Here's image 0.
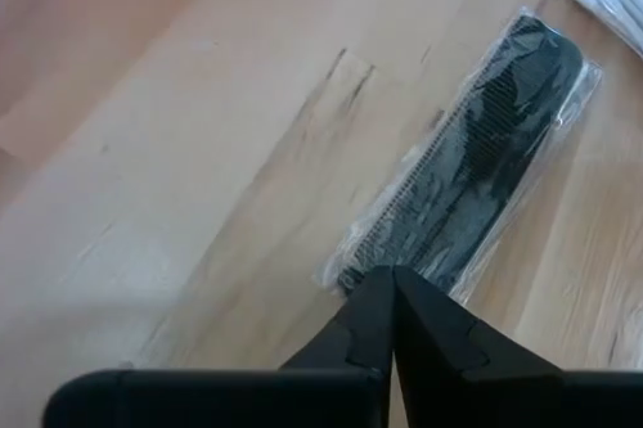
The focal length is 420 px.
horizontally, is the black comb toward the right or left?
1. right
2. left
1
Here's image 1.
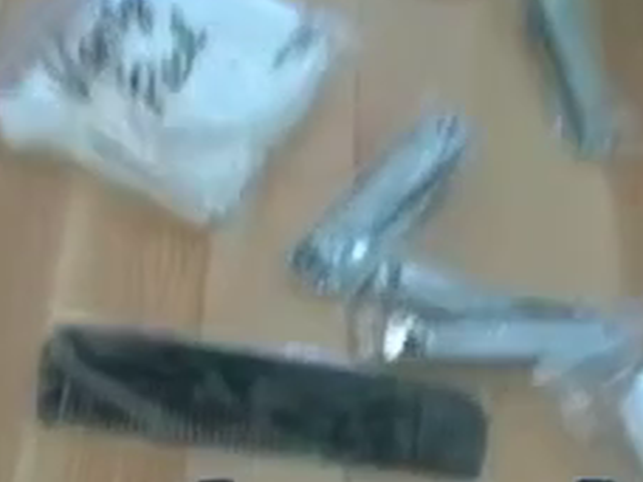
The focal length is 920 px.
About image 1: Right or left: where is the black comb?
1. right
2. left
2
